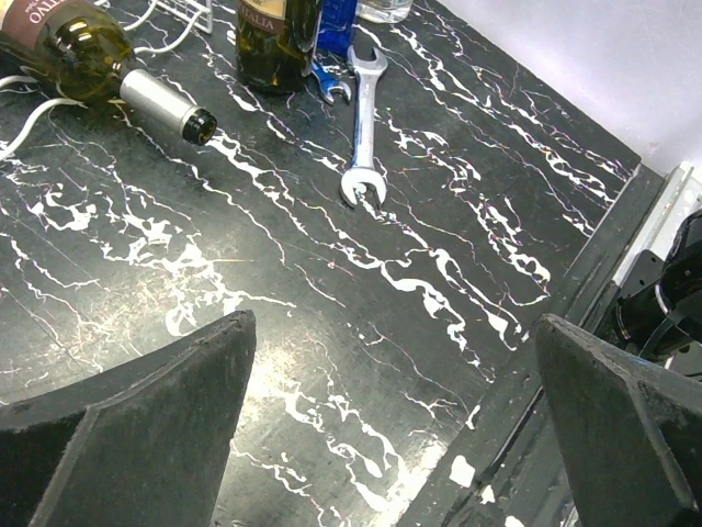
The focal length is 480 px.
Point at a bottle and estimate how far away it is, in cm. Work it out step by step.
Pixel: (59, 37)
Edge pixels: (77, 99), (122, 30)
Apparent span = √((122 − 77)² + (99 − 30)²) = 82 px
Physical span ≈ 6.4 cm
Distance from the camera = focal length × physical span / apparent span = 480 × 6.4 / 82 = 37.5 cm
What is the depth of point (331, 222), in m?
0.416
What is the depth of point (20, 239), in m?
0.330
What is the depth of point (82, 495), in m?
0.070
